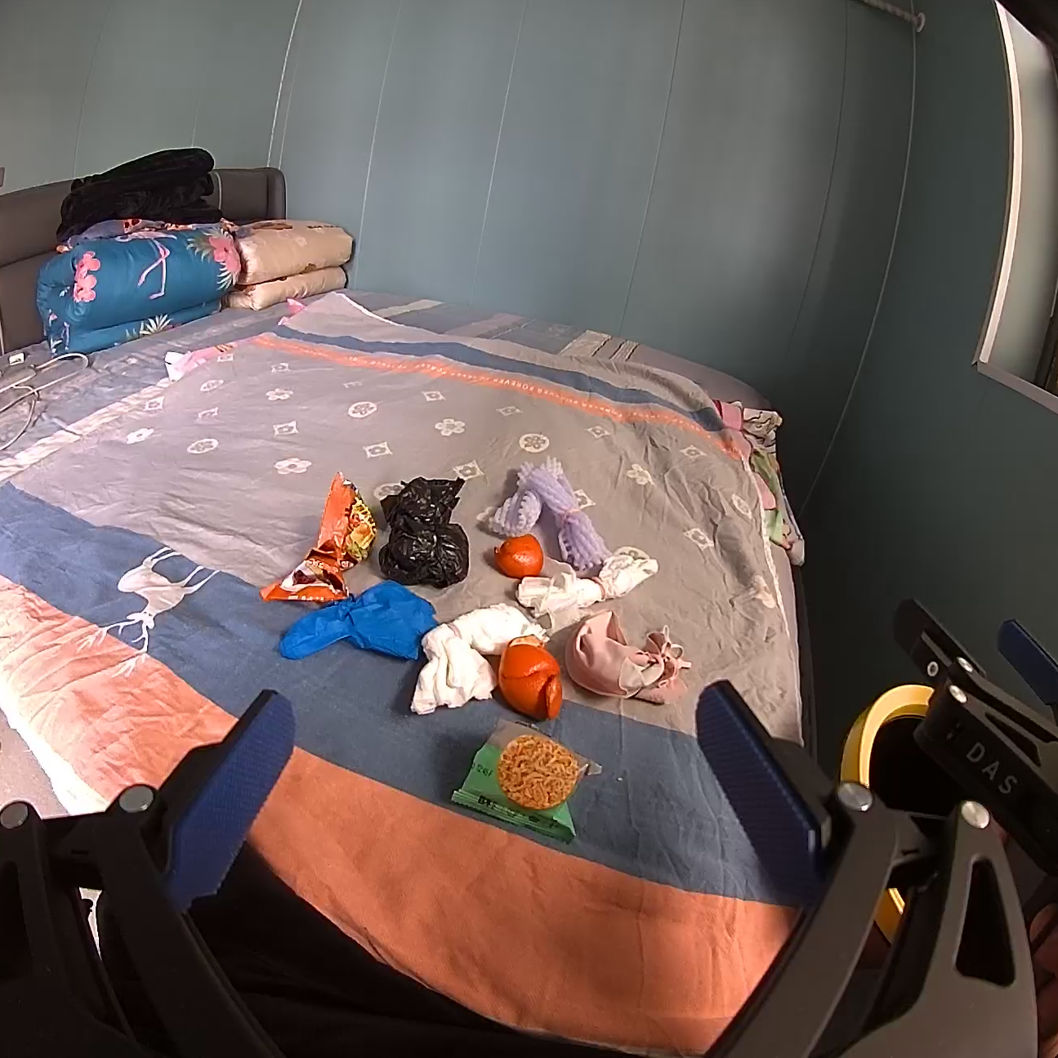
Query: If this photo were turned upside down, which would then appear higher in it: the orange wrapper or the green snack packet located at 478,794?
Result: the green snack packet
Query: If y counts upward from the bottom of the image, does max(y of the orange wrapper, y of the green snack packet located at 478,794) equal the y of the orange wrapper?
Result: yes
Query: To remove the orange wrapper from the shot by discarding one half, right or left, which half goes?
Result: left
